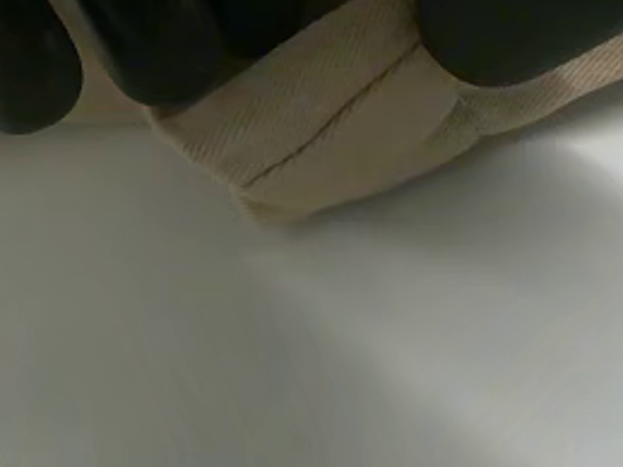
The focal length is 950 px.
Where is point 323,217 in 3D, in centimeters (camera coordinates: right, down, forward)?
(0.2, -0.2, 13.3)

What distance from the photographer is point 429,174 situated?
0.13 meters

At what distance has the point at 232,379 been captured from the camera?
120 mm

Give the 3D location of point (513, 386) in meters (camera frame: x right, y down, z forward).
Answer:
(0.023, 0.017, 0.111)

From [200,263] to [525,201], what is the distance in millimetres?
45

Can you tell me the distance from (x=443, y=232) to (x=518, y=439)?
3.0 cm

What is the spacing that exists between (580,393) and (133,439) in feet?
0.17

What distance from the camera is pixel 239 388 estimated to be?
0.389 feet

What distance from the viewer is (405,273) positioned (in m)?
0.12

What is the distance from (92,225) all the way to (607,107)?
77 mm

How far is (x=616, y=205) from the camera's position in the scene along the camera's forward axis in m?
0.12

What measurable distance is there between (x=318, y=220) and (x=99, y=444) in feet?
0.14

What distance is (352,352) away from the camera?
0.12 m

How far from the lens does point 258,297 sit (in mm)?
127

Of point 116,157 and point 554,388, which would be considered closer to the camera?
point 554,388

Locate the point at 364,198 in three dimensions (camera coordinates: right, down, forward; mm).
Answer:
(7, -5, 133)

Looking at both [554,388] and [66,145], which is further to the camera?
[66,145]

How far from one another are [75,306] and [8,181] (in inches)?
1.29

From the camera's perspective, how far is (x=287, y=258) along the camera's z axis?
0.13 meters

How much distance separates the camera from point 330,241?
13.0 centimetres
